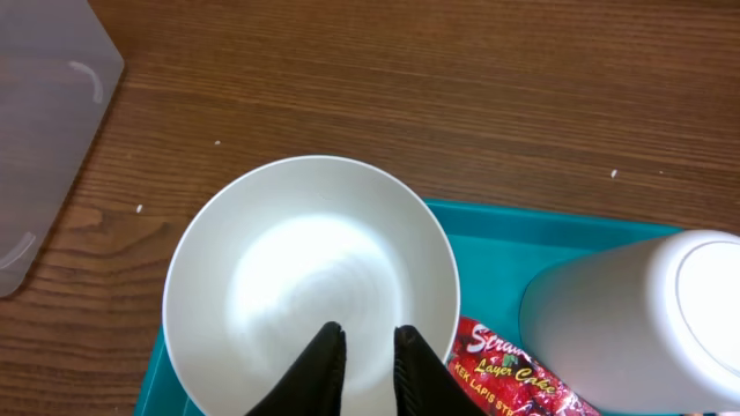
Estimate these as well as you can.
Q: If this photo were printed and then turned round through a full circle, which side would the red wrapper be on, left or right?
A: right
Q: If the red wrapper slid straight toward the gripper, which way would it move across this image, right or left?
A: left
